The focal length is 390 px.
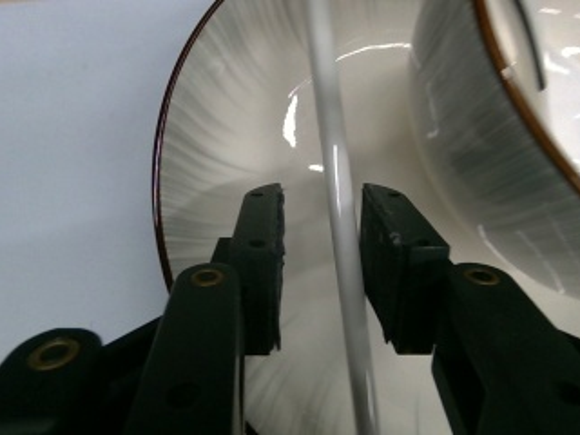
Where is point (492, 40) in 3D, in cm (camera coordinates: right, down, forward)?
(3.4, -2.9, 6.5)

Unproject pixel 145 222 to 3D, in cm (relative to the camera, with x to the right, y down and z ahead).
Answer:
(-4.4, 0.1, 12.0)

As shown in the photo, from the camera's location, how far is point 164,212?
91 mm

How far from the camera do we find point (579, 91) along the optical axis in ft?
0.385

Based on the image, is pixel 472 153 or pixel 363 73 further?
pixel 363 73

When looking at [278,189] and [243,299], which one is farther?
[278,189]

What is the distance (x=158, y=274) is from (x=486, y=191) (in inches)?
3.53

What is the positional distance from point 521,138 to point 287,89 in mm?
77

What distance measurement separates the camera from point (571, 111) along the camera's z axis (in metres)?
0.118

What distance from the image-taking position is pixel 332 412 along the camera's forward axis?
0.104 meters

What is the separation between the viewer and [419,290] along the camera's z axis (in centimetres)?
7.5

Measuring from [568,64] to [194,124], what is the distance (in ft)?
0.369

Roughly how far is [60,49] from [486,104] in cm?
13.0

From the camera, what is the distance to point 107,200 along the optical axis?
119 millimetres

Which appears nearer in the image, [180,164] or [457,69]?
[457,69]

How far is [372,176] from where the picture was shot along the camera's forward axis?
0.421ft

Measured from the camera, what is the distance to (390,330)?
0.080m
